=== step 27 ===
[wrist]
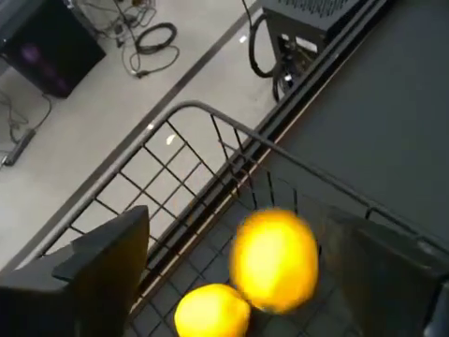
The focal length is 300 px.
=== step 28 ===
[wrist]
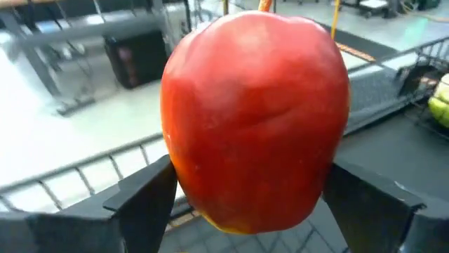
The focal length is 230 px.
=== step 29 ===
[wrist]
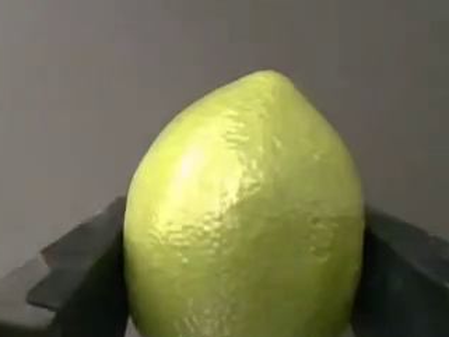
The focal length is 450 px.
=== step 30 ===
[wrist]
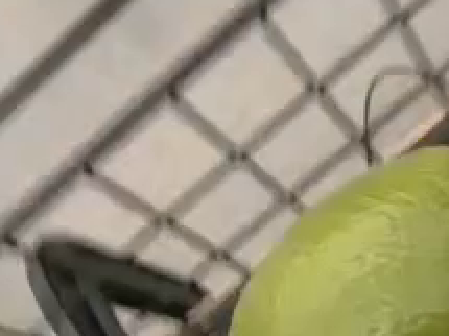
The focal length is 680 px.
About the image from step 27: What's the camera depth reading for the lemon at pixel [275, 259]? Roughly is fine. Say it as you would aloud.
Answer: Nineteen centimetres.
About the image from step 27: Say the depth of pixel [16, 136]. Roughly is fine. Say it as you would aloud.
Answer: Two hundred eight centimetres.
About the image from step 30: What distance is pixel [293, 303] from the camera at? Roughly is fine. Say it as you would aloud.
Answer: Eight centimetres.
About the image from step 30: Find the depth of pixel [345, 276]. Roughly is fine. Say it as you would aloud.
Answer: Eight centimetres.
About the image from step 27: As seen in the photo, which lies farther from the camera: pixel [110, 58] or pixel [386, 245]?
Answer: Pixel [110, 58].
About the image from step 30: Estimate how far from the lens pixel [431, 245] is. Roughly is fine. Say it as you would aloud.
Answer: Seven centimetres.
